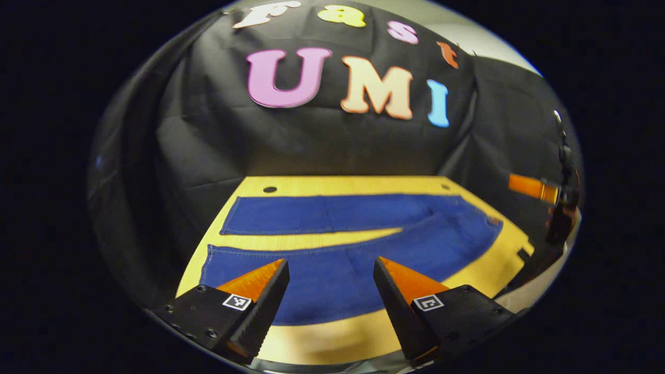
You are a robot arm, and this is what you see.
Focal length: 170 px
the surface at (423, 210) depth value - 473 mm.
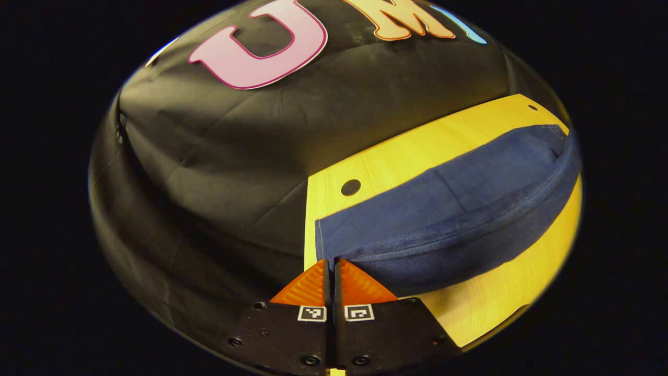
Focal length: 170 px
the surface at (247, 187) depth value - 501 mm.
